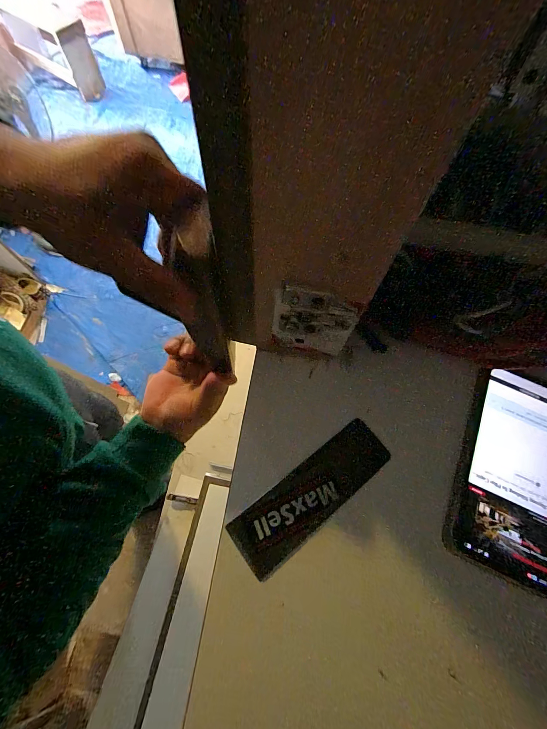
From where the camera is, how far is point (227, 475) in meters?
0.772

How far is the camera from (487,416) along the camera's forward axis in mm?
248

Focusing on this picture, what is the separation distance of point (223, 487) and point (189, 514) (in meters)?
0.111

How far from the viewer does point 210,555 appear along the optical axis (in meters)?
0.632

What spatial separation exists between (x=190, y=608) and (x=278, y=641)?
39.3 centimetres

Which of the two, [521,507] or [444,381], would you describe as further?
[444,381]

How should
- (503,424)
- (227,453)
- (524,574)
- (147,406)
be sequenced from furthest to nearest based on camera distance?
(227,453) > (147,406) > (503,424) > (524,574)

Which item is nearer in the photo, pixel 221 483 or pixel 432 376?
pixel 432 376

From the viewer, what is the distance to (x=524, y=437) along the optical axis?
0.243 metres

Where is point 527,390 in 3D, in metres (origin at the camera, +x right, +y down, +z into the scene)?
(0.223, 0.023, 0.259)

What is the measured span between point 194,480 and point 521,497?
70.5cm

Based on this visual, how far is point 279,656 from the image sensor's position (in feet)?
0.790

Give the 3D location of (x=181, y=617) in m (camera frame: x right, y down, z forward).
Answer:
(-0.162, 0.446, 0.532)

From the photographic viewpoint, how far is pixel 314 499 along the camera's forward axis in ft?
0.738

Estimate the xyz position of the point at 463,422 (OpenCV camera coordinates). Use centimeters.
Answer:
(16.2, 5.0, 25.2)

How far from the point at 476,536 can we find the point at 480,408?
0.328 ft

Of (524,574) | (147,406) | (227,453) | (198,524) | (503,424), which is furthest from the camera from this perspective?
(227,453)

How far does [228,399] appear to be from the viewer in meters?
0.871

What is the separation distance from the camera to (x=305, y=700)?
21.3 cm

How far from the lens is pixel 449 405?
261mm

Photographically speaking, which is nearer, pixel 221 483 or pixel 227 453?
pixel 221 483

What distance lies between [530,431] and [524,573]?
0.106 meters

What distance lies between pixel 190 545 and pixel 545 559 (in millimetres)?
632
